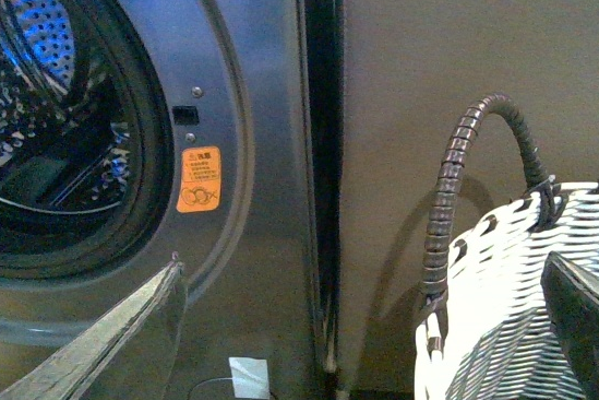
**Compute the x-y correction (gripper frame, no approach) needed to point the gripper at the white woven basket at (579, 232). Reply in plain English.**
The gripper should go 18.9 cm to the right and 13.4 cm down.

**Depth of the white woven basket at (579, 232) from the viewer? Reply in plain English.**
Maybe 32.5 cm.

